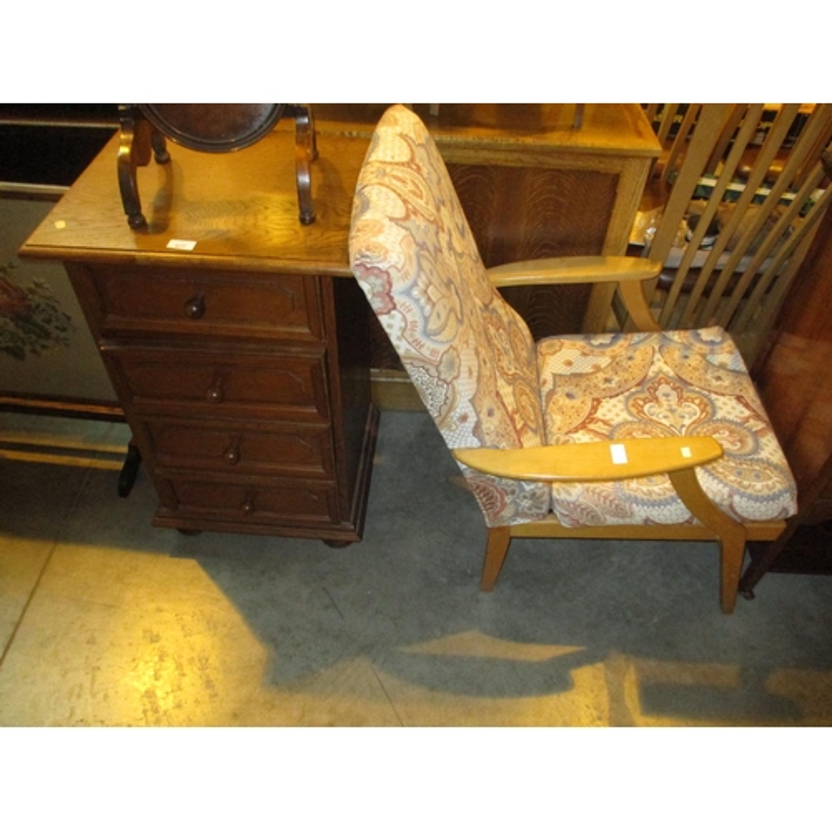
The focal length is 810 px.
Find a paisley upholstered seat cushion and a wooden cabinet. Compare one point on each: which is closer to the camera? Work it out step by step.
Paisley upholstered seat cushion: pixel (661, 408), depth ~ 144.6 cm
Wooden cabinet: pixel (232, 335), depth ~ 124.6 cm
Comparison: 124.6 < 144.6
Closer to the camera: wooden cabinet
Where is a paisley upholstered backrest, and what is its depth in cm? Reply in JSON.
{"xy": [443, 300], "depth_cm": 112.6}
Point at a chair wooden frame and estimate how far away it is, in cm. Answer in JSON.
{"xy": [613, 453], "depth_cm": 121.8}
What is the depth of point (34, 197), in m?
1.422
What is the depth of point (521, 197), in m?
1.520
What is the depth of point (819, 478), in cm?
136.7
